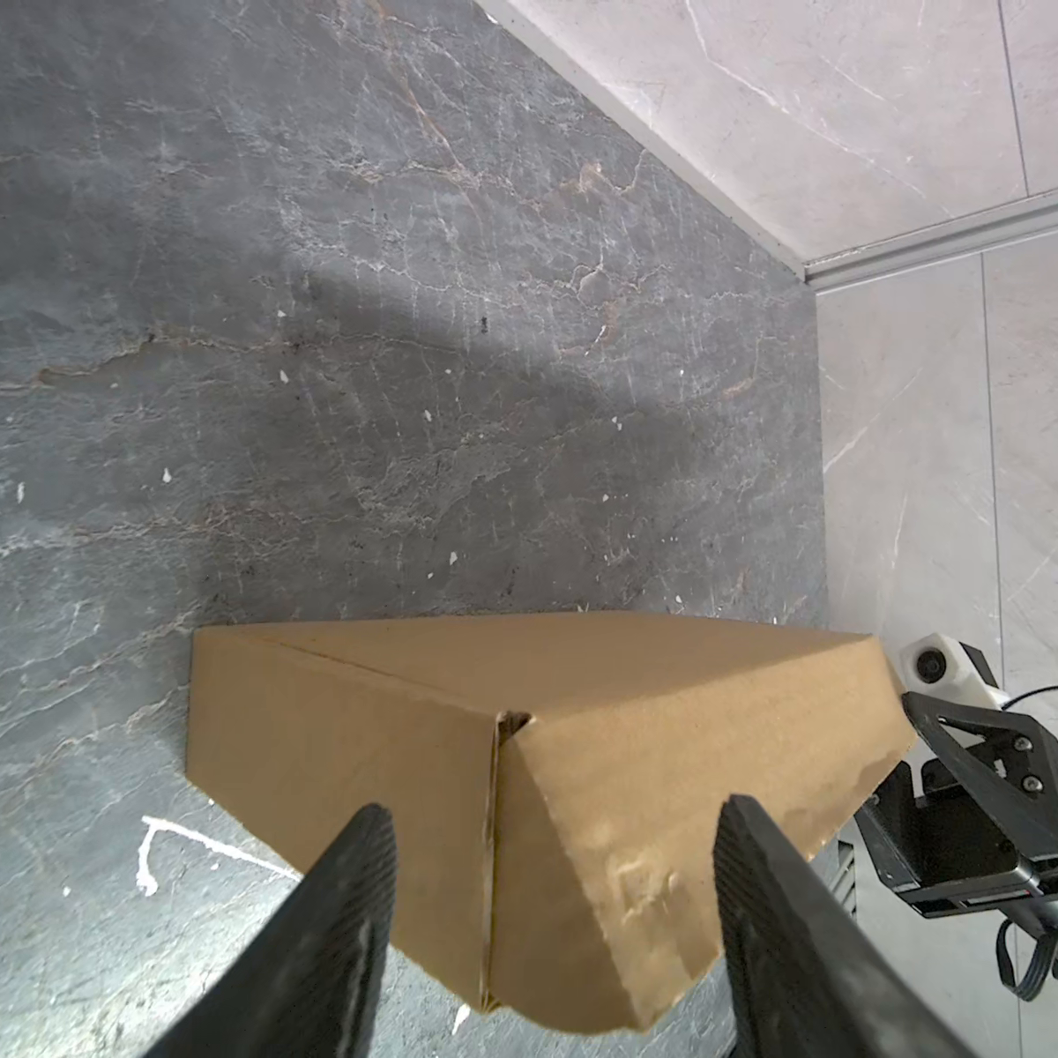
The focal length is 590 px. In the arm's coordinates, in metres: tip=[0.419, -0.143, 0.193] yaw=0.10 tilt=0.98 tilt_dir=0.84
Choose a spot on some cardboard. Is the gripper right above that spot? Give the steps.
Cardboard: at (555, 743)
Going straight down, the gripper lands at: (552, 844)
Error right in the image ≈ 0.017 m
Error up in the image ≈ 0.009 m
Image right, in the arm's axes = (cos(yaw), sin(yaw)) = (cos(0.10), sin(0.10)) = (0.995, 0.100)
Image up, in the arm's axes = (-sin(yaw), cos(yaw)) = (-0.100, 0.995)
Move = error right * image right + error up * image up = 0.017 * (0.995, 0.100) + 0.009 * (-0.100, 0.995) = (0.016, 0.011) m
New position = tip + move = (0.419, -0.143) + (0.016, 0.011) = (0.435, -0.132) m
Distance to move = sqrt(0.016^2 + 0.011^2) = 0.019 m
Lined up (within 0.02 m)? 0.019 < 0.02, so yes
